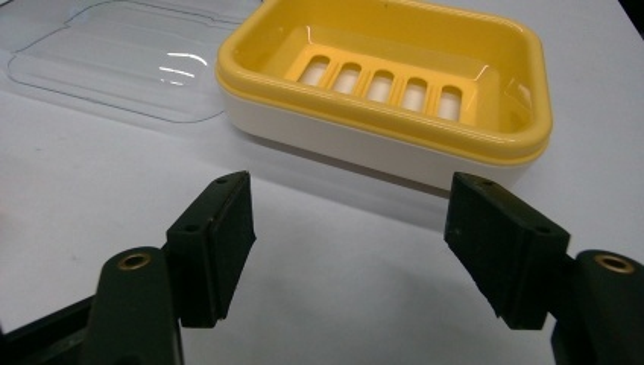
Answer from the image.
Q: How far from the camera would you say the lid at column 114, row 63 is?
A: 182 mm
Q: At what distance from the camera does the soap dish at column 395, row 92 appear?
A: 162 mm
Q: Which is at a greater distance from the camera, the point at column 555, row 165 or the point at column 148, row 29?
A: the point at column 148, row 29
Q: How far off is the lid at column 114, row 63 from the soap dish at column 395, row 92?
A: 154 mm
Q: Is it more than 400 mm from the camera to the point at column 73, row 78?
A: no
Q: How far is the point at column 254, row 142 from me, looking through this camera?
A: 151 mm
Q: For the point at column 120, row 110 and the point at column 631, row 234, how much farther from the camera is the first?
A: 28 mm
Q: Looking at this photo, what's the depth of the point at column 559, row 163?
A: 153 mm
